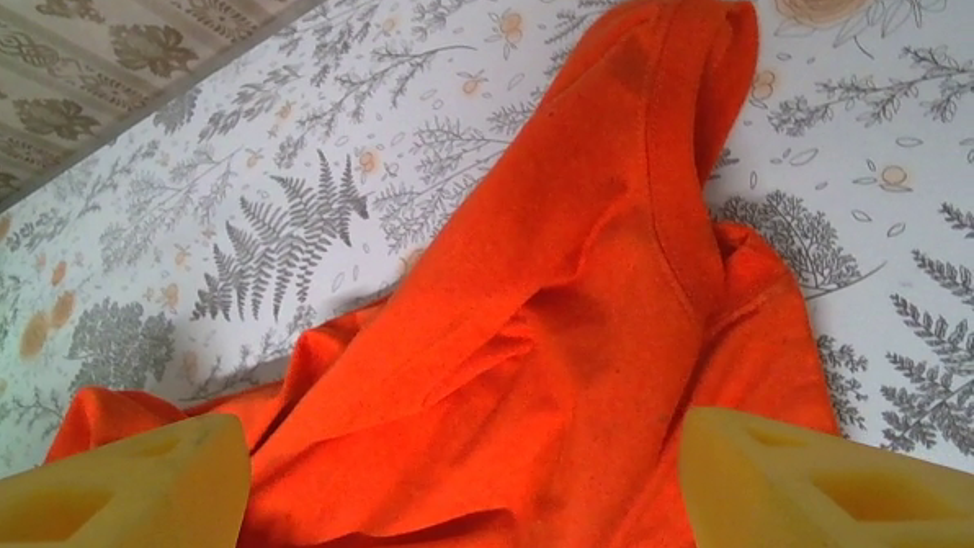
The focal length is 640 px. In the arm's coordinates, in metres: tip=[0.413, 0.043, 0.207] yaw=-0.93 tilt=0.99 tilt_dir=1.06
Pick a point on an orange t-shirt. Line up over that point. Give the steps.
Orange t-shirt: pixel (582, 413)
Going straight down, the gripper lands at: (725, 464)
Gap right in the image ≈ -0.039 m
Gap up in the image ≈ 0.018 m
Image right, in the arm's axes = (cos(yaw), sin(yaw)) = (cos(-0.93), sin(-0.93)) = (0.598, -0.802)
Image up, in the arm's axes = (-sin(yaw), cos(yaw)) = (0.802, 0.598)
Move = gap right × image right + gap up × image up = -0.039 × (0.598, -0.802) + 0.018 × (0.802, 0.598) = (-0.009, 0.042) m
New position = tip + move = (0.413, 0.043) + (-0.009, 0.042) = (0.404, 0.085) m
Length of the move = √((-0.009)² + 0.042²) = 0.043 m
Lined up to begin with (within 0.02 m)? 0.043 ≥ 0.02, so no
